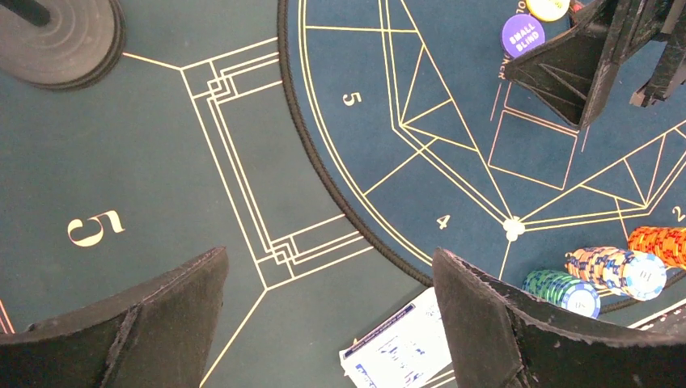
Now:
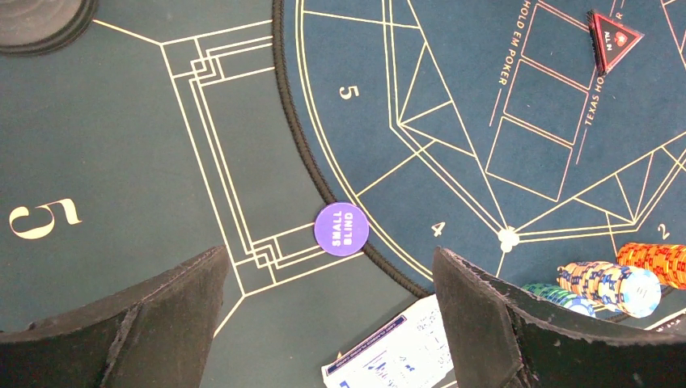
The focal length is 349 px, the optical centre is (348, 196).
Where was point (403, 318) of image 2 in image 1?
[412, 306]
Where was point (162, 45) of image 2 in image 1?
[182, 70]
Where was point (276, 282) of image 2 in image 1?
[294, 276]
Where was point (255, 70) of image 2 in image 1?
[264, 85]
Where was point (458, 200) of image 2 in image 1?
[462, 193]
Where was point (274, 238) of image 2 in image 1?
[290, 236]
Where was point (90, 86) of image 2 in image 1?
[124, 112]
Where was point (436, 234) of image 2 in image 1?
[441, 226]
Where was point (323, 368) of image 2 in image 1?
[341, 352]
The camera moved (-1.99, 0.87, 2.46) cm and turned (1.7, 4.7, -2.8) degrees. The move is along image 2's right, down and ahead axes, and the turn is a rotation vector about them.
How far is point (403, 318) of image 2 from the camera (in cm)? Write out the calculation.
Same point in image 1: (412, 306)
Lens distortion: small
Without the rotation = (412, 306) rotated by (-1.7, -4.7, 2.8) degrees = (378, 319)
Shift in x = 378 - 403 = -25 px
Pixels from centre = 378 - 348 = 30 px
Depth = (focal length * move right - pixels from centre * move ahead) / shift = (349 * (-1.99) - 30 * 2.46) / (-25) = (-694.51 - 73.8) / (-25) = -768.31 / (-25) = 30.7 cm
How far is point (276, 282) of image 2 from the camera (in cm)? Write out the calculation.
Same point in image 1: (294, 276)
Lens distortion: small
Without the rotation = (294, 276) rotated by (-1.7, -4.7, 2.8) degrees = (260, 285)
Shift in x = 260 - 276 = -16 px
Pixels from centre = 260 - 348 = -88 px
Depth = (focal length * move right - pixels from centre * move ahead) / shift = (349 * (-1.99) - (-88) * 2.46) / (-16) = (-694.51 - (-216.48)) / (-16) = -478.03 / (-16) = 29.9 cm
